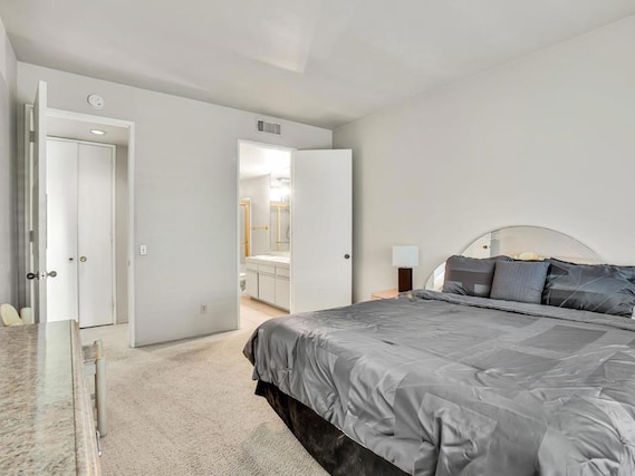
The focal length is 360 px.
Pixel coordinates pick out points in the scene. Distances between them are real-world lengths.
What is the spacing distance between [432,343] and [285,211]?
541 cm

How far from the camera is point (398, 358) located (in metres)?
1.58

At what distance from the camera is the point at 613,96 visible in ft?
8.50

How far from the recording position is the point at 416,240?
402 cm

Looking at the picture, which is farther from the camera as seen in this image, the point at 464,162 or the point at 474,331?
the point at 464,162

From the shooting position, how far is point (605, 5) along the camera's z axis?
237 centimetres

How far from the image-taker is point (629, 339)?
180 centimetres

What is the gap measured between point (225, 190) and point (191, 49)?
1665 mm

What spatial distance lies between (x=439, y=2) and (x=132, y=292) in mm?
3697

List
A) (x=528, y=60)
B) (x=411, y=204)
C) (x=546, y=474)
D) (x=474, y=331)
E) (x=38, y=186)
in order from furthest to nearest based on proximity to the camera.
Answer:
(x=411, y=204) > (x=528, y=60) > (x=38, y=186) > (x=474, y=331) > (x=546, y=474)

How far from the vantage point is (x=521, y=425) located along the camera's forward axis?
107 cm

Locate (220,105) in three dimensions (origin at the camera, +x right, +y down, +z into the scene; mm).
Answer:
(-1127, -1548, 4255)

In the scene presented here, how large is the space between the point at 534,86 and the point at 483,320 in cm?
213

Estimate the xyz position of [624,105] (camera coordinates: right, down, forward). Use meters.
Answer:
(2.21, -0.96, 2.54)

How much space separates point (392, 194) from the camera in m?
4.34

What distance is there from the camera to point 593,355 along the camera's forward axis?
1573mm

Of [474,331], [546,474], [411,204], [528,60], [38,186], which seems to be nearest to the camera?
[546,474]

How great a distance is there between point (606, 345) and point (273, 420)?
1907mm

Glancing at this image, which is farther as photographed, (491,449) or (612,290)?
(612,290)

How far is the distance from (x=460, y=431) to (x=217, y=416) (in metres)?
1.75

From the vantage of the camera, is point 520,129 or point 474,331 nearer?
point 474,331

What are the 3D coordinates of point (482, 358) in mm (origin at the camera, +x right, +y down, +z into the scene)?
(731, 532, 1578)

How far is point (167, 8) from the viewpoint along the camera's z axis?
2463 millimetres
